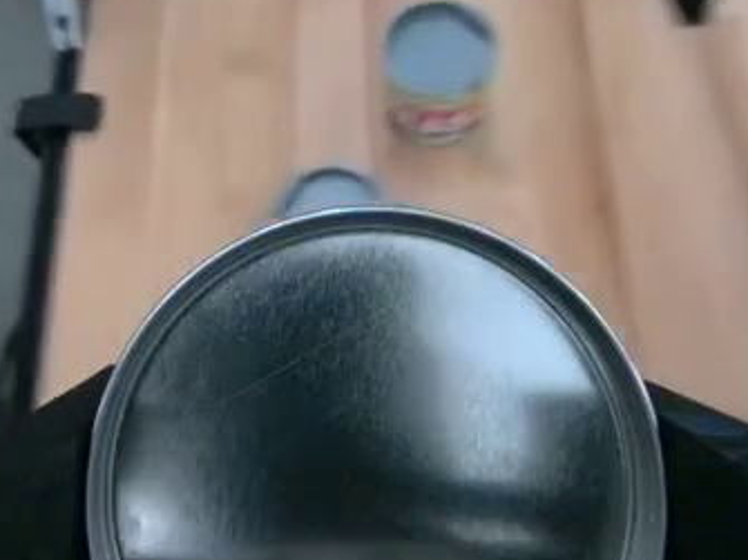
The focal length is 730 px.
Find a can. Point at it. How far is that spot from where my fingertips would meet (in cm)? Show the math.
Where the fingertips would meet: at (368, 391), depth ≈ 10.9 cm
Can: at (376, 487), depth ≈ 8.7 cm
Forward = object depth - fingertip depth = 8.7 - 10.9 = -2.2 cm
Right of the fingertips ≈ -0.1 cm
Down from the fingertips ≈ 0.8 cm
Straight-line distance = sqrt(forward^2 + right^2 + down^2) = sqrt((-2.2)^2 + (-0.1)^2 + 0.8^2) = 2.3 cm
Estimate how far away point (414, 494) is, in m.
0.087
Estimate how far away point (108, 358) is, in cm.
42.2
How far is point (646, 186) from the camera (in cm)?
41.0
